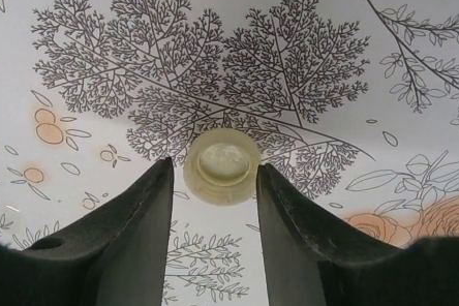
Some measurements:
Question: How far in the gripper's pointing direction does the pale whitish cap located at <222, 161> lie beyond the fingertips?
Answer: ~7 millimeters

